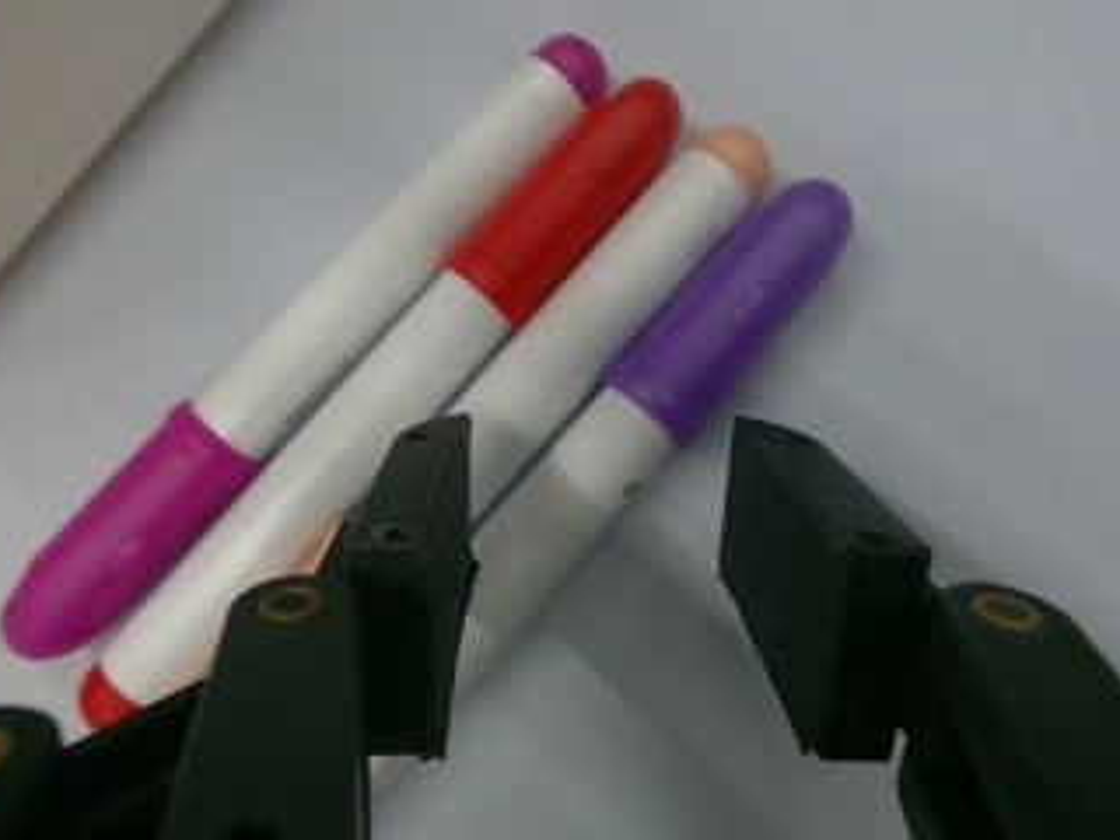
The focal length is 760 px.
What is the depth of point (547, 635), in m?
0.12
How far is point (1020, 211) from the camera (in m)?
0.13
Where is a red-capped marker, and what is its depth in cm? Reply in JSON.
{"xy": [512, 260], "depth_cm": 12.1}
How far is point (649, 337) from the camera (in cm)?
11.7
